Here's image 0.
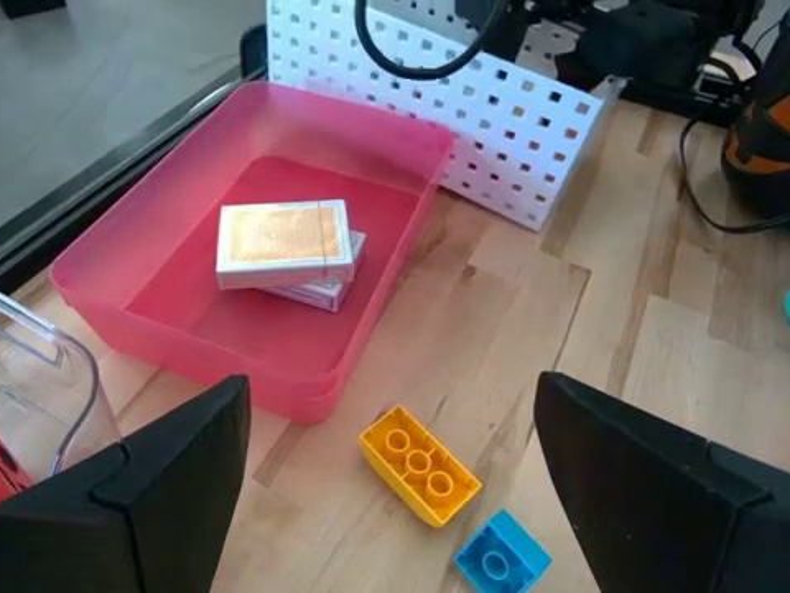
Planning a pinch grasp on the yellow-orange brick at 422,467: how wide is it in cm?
It measures about 3.8cm.

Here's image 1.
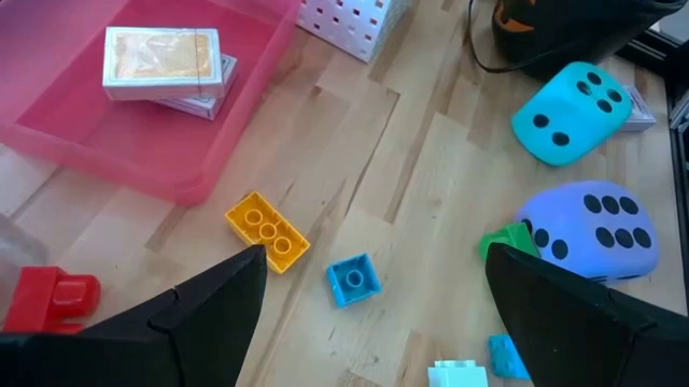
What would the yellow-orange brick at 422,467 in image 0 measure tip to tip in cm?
close to 6.5cm

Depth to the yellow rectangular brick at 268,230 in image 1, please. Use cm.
The yellow rectangular brick at 268,230 in image 1 sits about 27.8cm away.

